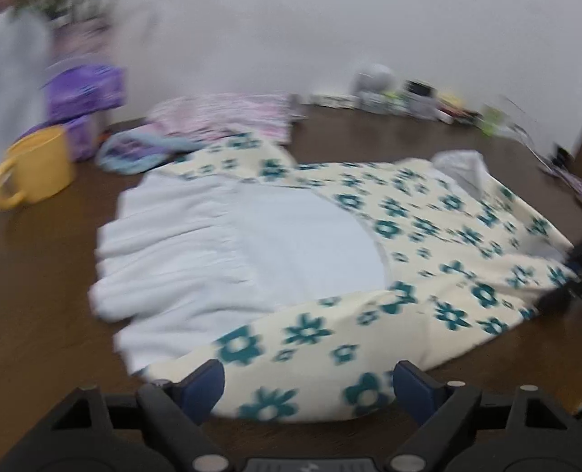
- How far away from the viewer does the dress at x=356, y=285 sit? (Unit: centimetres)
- 26.8 cm.
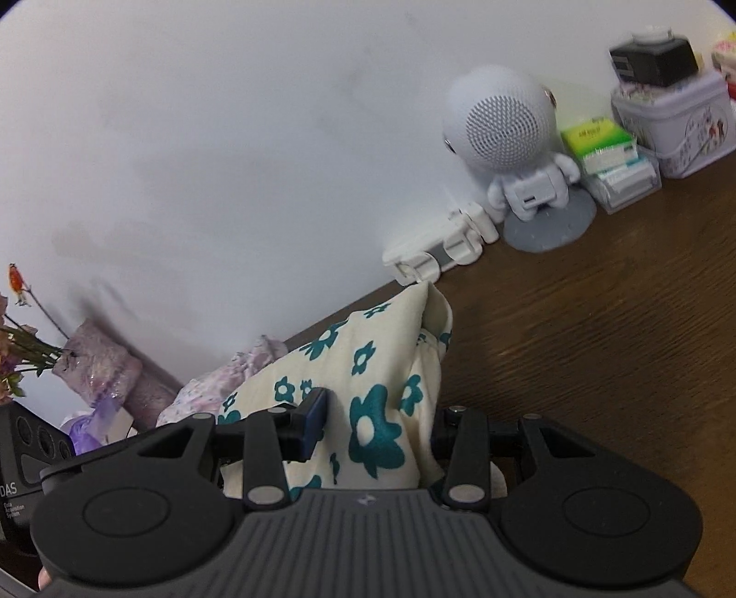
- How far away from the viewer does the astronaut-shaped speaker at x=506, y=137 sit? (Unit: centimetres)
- 18.2 cm.
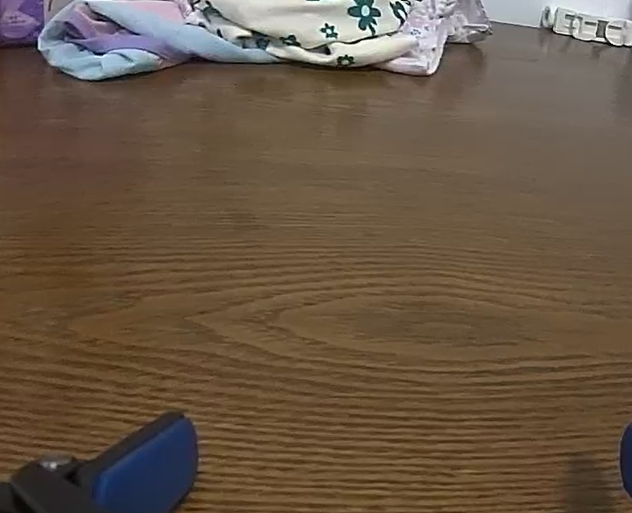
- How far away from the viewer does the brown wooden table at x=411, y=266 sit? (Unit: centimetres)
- 24.3 cm.
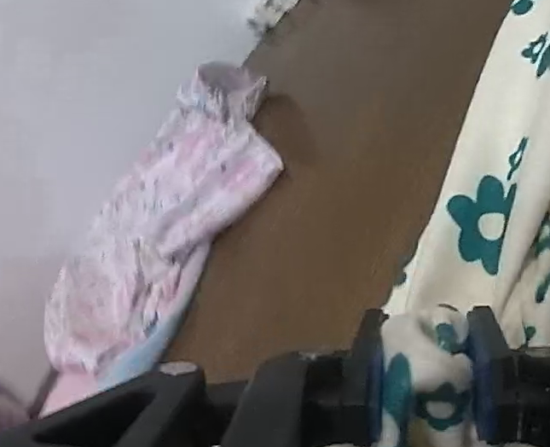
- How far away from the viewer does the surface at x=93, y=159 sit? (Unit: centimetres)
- 65.3 cm.
